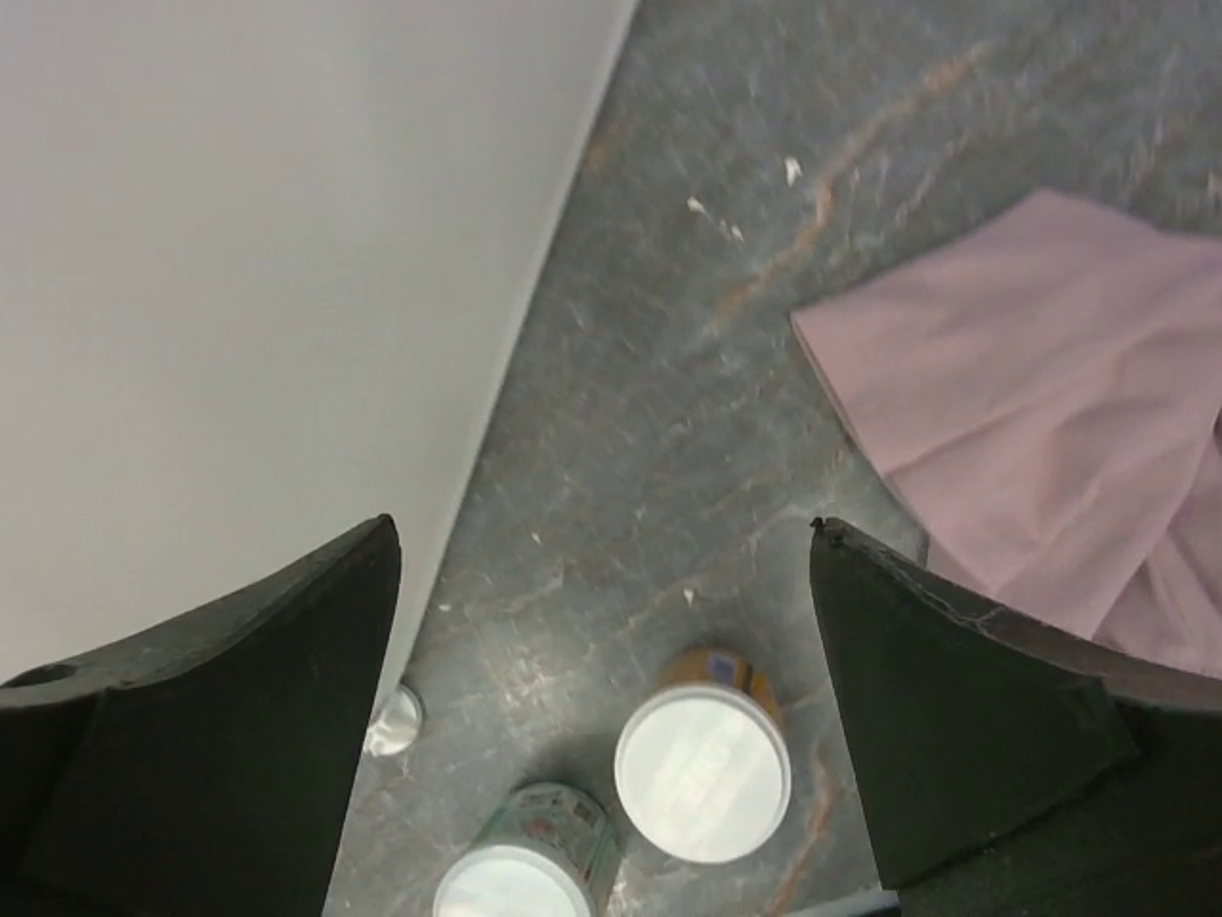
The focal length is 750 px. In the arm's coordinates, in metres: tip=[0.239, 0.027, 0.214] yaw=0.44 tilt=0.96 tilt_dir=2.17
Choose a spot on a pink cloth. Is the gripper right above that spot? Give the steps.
Pink cloth: at (1032, 423)
Going straight down, the gripper lands at: (699, 517)
Error right in the picture ≈ 0.131 m
Error up in the picture ≈ 0.038 m
Picture right, in the arm's axes = (cos(yaw), sin(yaw)) = (cos(0.44), sin(0.44)) = (0.905, 0.426)
Picture up, in the arm's axes = (-sin(yaw), cos(yaw)) = (-0.426, 0.905)
Move = error right × picture right + error up × picture up = 0.131 × (0.905, 0.426) + 0.038 × (-0.426, 0.905) = (0.102, 0.090) m
New position = tip + move = (0.239, 0.027) + (0.102, 0.090) = (0.341, 0.117) m
Length of the move = √(0.102² + 0.090²) = 0.136 m
Lined up (within 0.02 m)? 0.136 ≥ 0.02, so no
